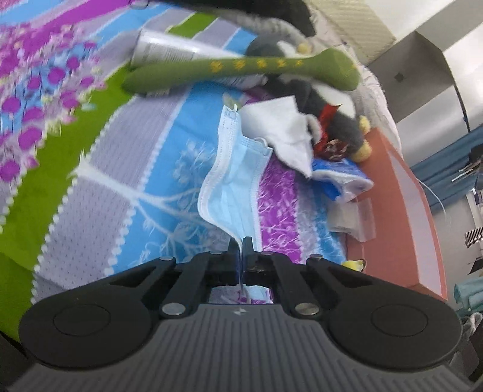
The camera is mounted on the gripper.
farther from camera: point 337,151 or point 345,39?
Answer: Point 345,39
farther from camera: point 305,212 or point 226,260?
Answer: Point 305,212
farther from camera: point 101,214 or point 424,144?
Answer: Point 424,144
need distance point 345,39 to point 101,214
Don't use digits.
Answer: Eighty-two inches
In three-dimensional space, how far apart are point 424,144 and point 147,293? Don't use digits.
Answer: One hundred one inches
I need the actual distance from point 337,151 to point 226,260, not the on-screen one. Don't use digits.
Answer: Thirteen inches
